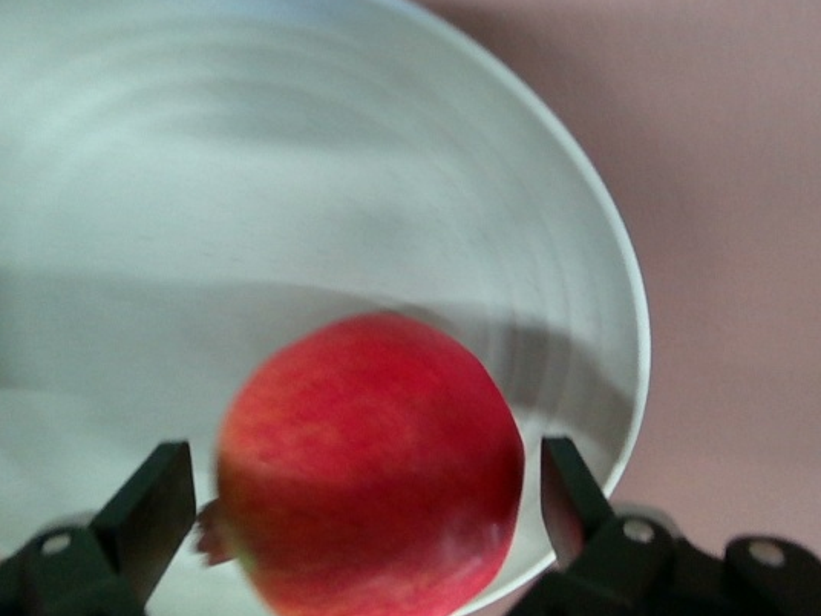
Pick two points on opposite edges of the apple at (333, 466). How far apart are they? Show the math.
Real size ≈ 7.2 cm
Endpoints: (218, 449), (521, 495)
Apparent size = √((521 − 218)² + (495 − 449)²) = 306 px
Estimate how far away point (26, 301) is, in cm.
18.1
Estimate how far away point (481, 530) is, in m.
0.131
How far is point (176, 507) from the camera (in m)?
0.139
